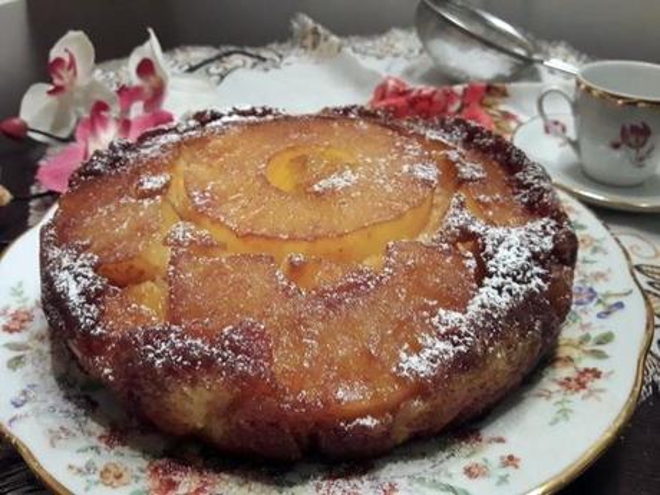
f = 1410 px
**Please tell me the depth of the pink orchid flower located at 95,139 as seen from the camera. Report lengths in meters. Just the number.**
0.775

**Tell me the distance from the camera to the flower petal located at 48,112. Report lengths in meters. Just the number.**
0.814

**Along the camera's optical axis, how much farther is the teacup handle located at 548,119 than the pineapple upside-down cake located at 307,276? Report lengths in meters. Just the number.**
0.248

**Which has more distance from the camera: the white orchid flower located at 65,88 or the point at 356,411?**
white orchid flower located at 65,88

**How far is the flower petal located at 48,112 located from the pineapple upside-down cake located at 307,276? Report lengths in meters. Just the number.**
0.301

